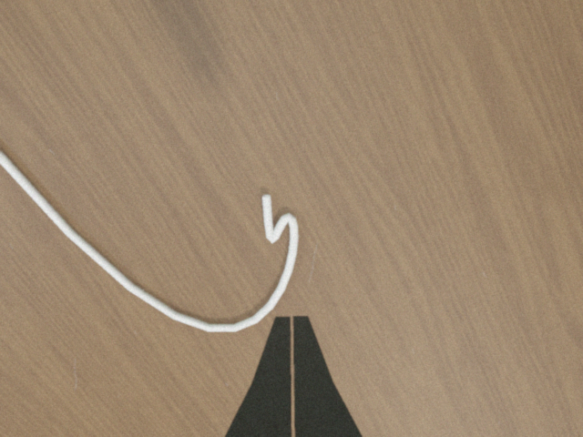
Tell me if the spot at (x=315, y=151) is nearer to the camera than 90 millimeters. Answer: No.
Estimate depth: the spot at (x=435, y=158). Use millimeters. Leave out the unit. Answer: 187
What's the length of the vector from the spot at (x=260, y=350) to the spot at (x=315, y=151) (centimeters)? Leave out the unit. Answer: 11.2
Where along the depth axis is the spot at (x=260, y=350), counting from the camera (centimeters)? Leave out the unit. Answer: 22.6
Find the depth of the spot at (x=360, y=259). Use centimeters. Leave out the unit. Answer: 20.6
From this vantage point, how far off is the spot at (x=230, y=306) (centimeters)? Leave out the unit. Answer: 21.7
